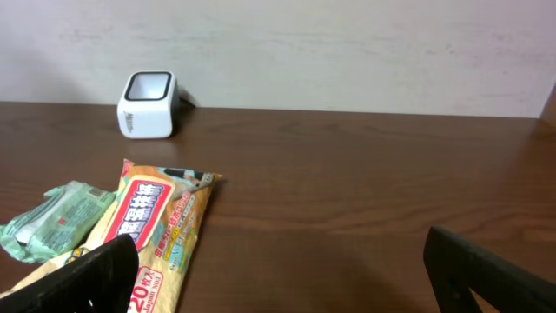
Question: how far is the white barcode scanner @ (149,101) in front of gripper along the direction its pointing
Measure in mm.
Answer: 388 mm.

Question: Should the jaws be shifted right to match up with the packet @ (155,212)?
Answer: No.

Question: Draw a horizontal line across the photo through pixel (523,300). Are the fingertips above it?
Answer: Yes.

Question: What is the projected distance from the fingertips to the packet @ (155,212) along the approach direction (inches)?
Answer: 5.9 in.

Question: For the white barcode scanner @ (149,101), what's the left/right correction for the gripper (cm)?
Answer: Left: 21.2 cm.

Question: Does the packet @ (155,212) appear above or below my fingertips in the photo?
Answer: Above.

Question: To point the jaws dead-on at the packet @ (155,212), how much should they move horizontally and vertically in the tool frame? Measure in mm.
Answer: Left: 116 mm, then down: 90 mm.

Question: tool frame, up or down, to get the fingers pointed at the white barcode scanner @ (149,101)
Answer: Down.

